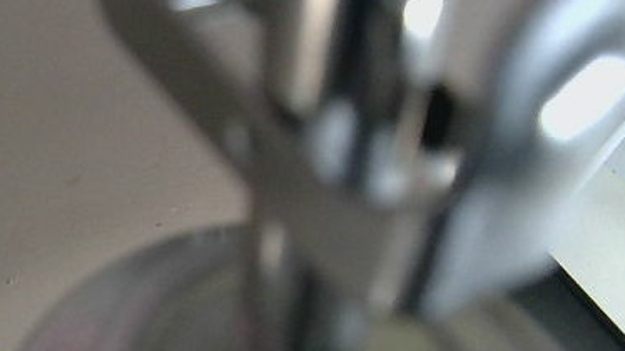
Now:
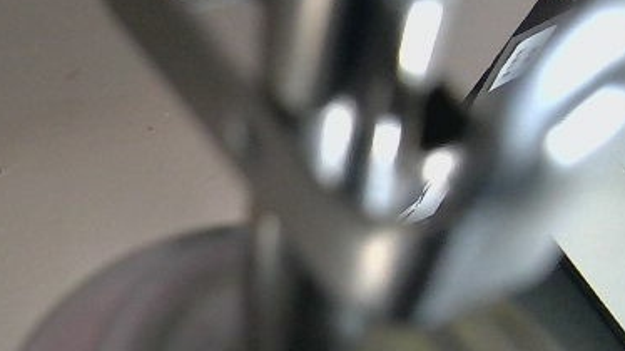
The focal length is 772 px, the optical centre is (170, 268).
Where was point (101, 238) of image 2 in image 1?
hidden
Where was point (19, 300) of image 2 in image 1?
out of view
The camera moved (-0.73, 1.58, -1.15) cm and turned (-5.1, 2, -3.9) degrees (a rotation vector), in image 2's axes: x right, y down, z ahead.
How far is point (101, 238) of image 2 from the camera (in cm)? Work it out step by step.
Same point in image 1: hidden, so can't triangulate
Depth ≈ 55.1 cm
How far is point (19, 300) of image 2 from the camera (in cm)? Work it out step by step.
Same point in image 1: out of view, so can't triangulate
Depth ≈ 56.9 cm
